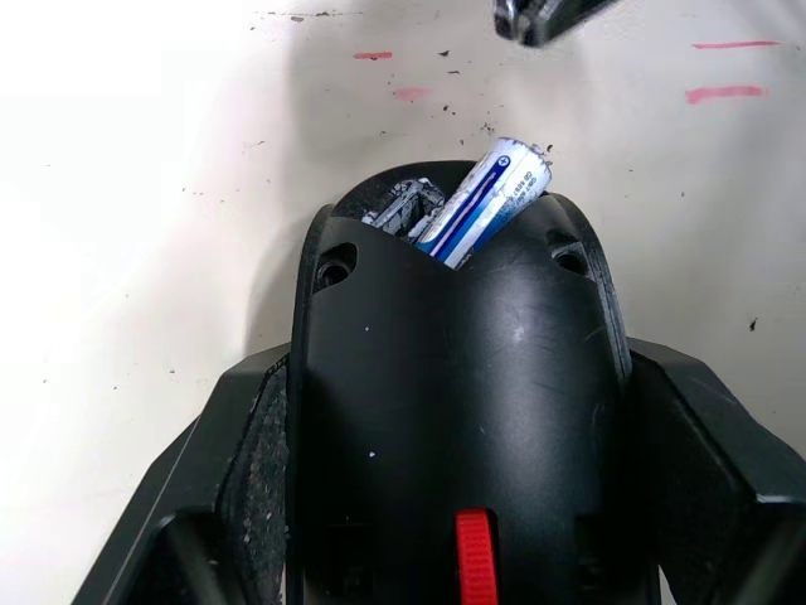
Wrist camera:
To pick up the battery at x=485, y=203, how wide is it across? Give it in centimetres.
1.1 cm

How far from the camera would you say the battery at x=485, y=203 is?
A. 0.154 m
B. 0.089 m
B. 0.089 m

